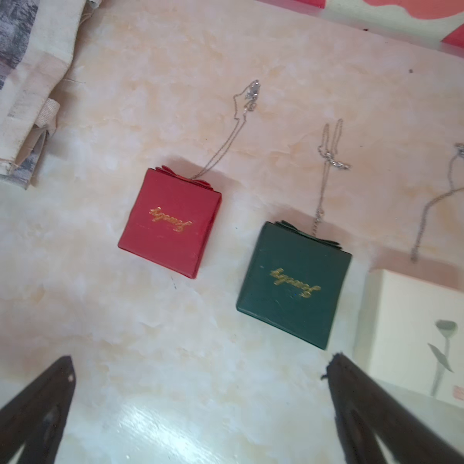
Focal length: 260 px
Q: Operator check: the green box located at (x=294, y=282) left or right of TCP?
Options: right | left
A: right
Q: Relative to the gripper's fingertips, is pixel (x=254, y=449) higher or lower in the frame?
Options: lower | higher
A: lower
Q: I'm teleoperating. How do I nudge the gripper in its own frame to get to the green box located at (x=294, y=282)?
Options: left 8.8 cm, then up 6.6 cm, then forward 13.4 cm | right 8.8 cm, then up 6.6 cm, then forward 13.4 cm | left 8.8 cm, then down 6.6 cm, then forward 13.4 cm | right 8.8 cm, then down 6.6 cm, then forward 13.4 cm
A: right 8.8 cm, then down 6.6 cm, then forward 13.4 cm
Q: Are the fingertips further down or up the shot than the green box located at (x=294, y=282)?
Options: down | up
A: down
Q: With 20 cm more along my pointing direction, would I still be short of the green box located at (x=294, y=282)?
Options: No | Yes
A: No
